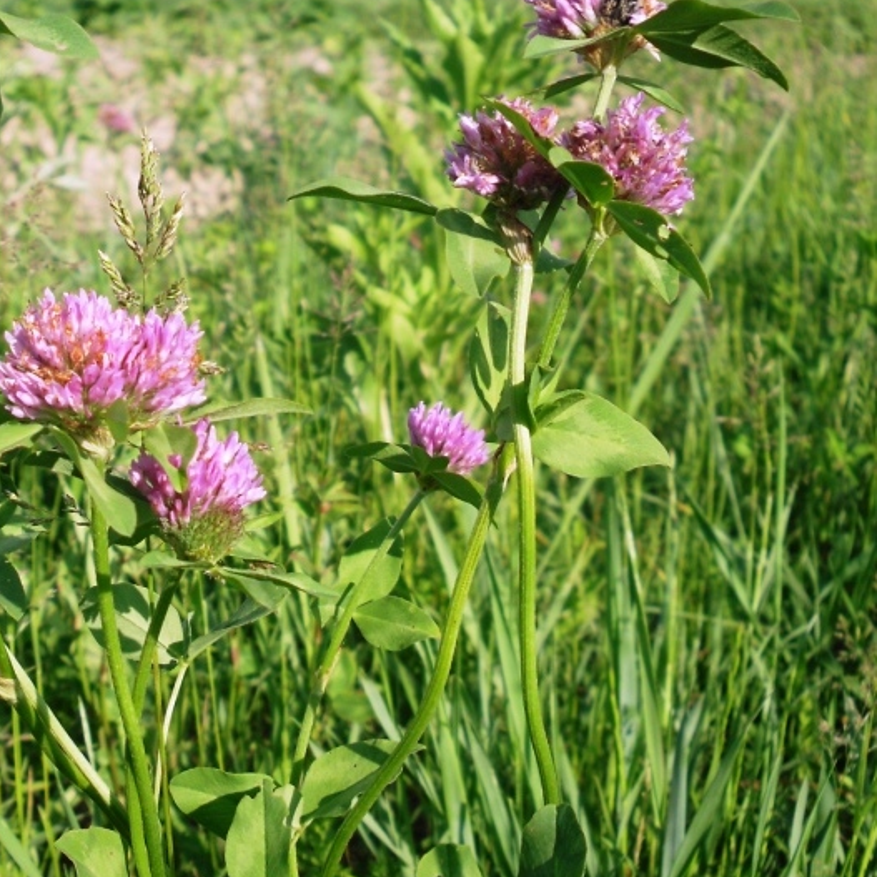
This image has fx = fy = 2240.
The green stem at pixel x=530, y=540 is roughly 3 millimeters across.
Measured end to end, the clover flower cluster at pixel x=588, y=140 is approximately 56 millimeters.
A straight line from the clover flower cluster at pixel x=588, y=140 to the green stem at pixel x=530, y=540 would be 97 millimeters long.
